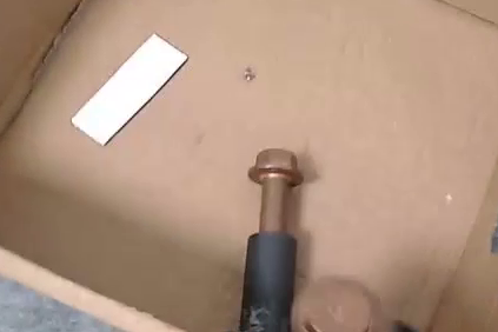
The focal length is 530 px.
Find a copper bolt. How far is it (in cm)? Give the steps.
Location: (276, 172)
Edges: (270, 148), (286, 229)
Size in the image = sqrt((286 - 270)**2 + (229 - 148)**2) = 83 px
Actual size ~ 3.1 cm
Depth = focal length * actual size / size in the image = 530 * 3.1 / 83 = 19.8 cm
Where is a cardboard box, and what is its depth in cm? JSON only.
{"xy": [410, 103], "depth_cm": 22.5}
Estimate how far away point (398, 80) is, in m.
0.227
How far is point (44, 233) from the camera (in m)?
0.200
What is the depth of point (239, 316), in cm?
19.6
